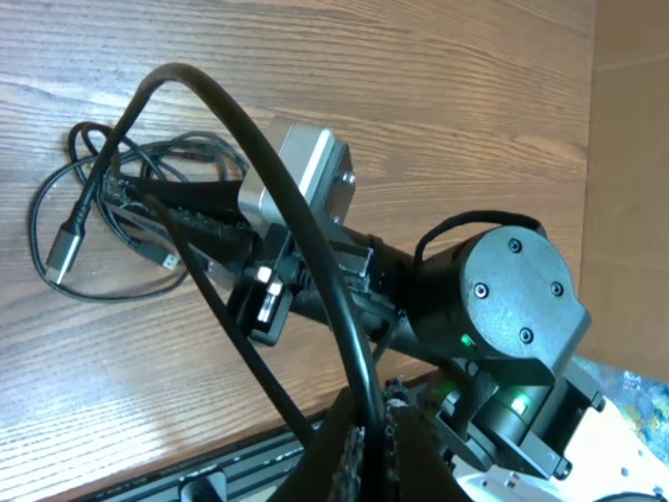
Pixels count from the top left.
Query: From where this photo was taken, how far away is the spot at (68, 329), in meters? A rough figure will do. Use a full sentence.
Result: The spot at (68, 329) lies at roughly 0.42 m from the camera.
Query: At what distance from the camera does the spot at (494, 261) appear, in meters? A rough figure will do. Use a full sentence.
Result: Measured from the camera, the spot at (494, 261) is 0.19 m away.
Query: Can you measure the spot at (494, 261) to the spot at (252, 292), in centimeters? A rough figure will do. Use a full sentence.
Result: The 3D distance between the spot at (494, 261) and the spot at (252, 292) comes to 11 cm.
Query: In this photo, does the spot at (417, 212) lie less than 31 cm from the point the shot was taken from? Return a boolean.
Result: false
